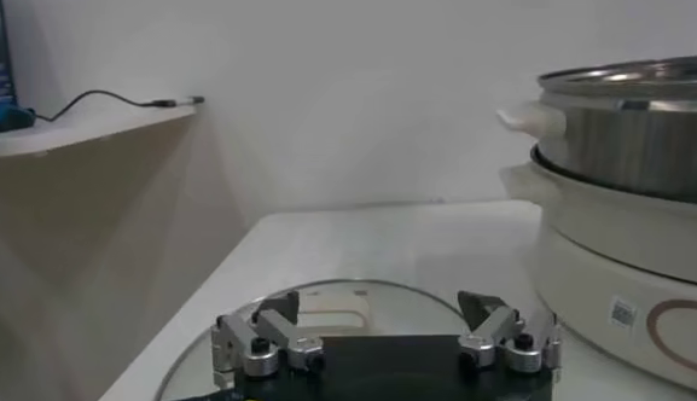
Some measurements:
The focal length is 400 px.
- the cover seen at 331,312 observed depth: 31.1 cm.
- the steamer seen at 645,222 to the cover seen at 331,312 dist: 23.0 cm.
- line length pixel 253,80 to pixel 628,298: 60.7 cm.
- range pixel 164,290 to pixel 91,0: 55.4 cm.
